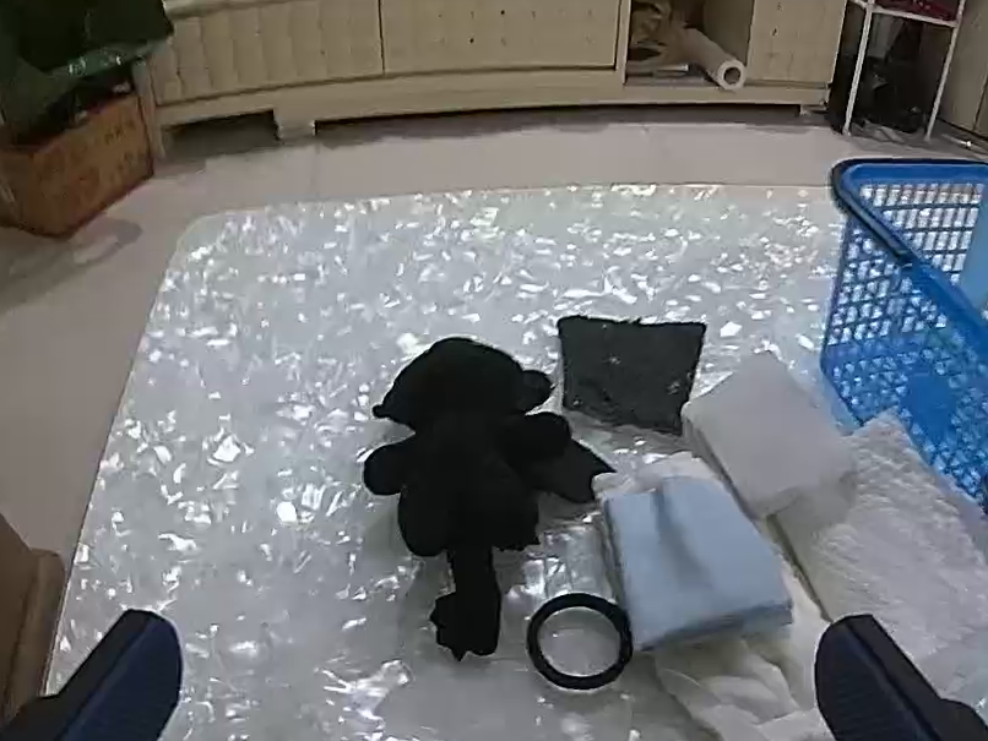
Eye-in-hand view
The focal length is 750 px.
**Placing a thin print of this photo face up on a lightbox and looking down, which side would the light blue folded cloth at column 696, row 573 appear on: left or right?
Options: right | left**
right

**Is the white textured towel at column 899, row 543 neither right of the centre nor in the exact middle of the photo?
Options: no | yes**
no

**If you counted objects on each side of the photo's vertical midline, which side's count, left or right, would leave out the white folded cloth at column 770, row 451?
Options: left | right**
left

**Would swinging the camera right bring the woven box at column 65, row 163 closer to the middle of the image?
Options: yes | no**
no

